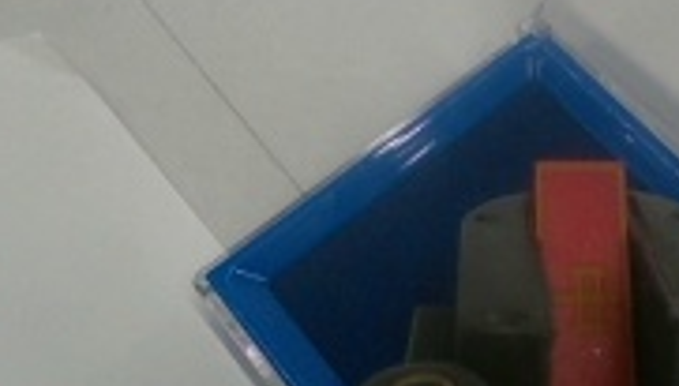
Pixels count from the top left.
Query: Which is the far one, point column 185, row 342 or point column 598, row 249? Answer in a sentence.
Result: Of point column 185, row 342 and point column 598, row 249, the one with the larger depth is point column 185, row 342.
Query: Depth reading at the tray at pixel column 388, row 256? Answer in a sentence.
Result: Seen from the camera, the tray at pixel column 388, row 256 lies at a depth of 15.2cm.
Query: From the tray at pixel column 388, row 256, how far is point column 369, row 196? Answer in a sentence.
Result: A straight line from the tray at pixel column 388, row 256 to point column 369, row 196 would be 1.3cm long.
Query: For point column 106, row 46 and point column 369, row 196, which is farther from the camera? Answer in a sentence.
Result: From the camera's viewpoint, the farther of point column 106, row 46 and point column 369, row 196 is point column 106, row 46.
Query: How far from the camera would you say point column 283, row 163 is? Answer in a sentence.
Result: Point column 283, row 163 has a depth from the camera of 18.3cm.
Query: Does point column 328, row 65 lie farther from the camera than point column 489, row 148?
Result: yes
Query: Point column 106, row 46 and point column 283, row 163: distance? Answer in a sentence.
Result: Between point column 106, row 46 and point column 283, row 163, the distance is 5.5cm.
Query: distance from point column 489, row 148 to point column 598, row 249? Tell me briefly.
Result: Point column 489, row 148 and point column 598, row 249 are 6.7cm apart.
